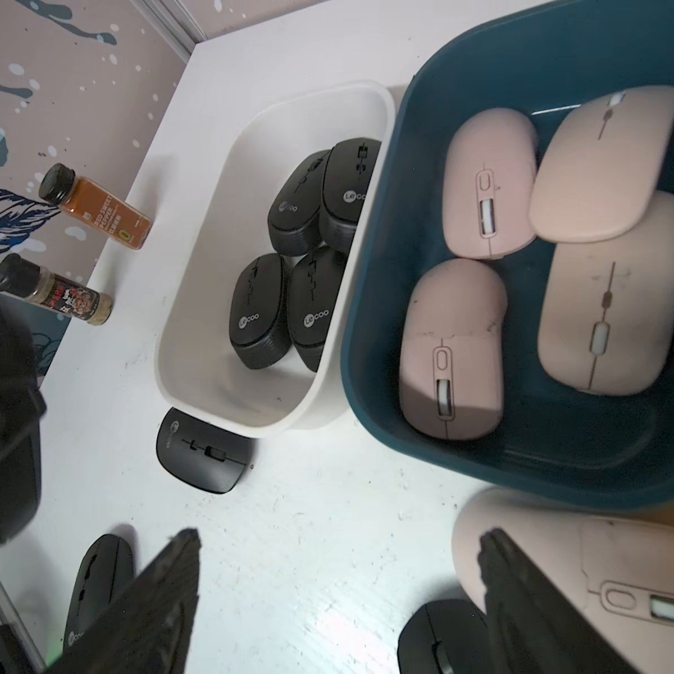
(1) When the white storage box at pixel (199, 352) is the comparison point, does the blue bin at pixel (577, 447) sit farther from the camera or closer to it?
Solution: closer
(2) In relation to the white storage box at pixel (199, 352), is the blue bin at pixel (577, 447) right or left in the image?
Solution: right
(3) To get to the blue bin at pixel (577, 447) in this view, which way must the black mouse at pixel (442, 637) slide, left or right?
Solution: right
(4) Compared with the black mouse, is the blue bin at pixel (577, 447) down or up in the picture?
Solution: up
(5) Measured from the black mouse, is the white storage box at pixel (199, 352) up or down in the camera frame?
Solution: up
